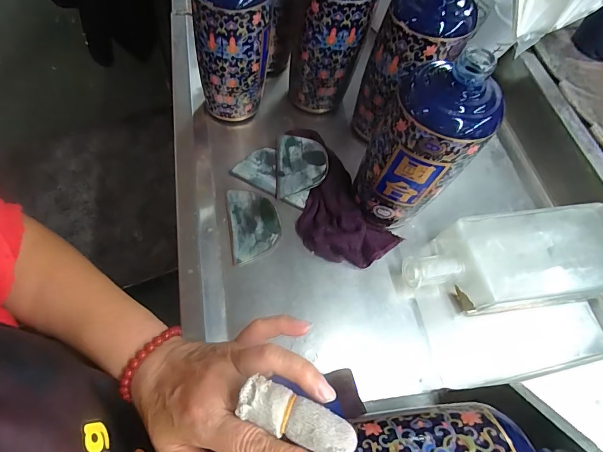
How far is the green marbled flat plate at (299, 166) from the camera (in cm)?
42.8
